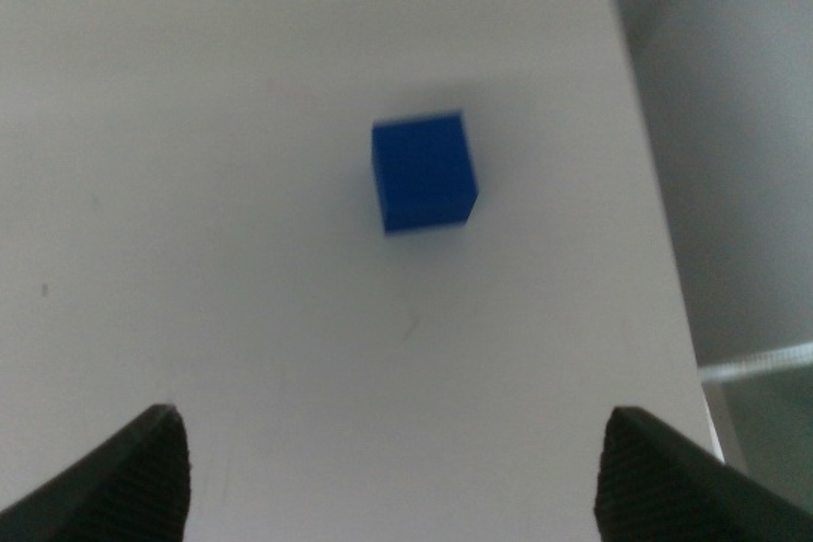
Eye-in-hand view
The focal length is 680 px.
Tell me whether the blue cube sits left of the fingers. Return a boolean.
False
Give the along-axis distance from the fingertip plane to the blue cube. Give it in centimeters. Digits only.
26.9
